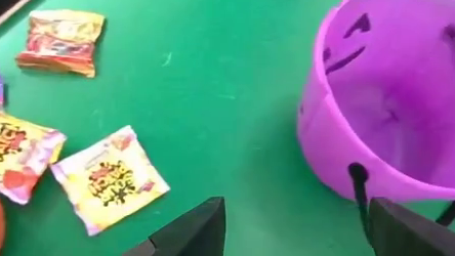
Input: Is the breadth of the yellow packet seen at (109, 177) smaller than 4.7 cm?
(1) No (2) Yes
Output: (1) No
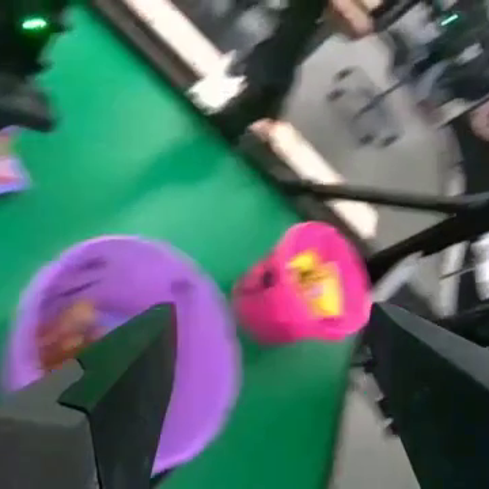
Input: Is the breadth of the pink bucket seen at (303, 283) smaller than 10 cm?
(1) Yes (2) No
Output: (2) No
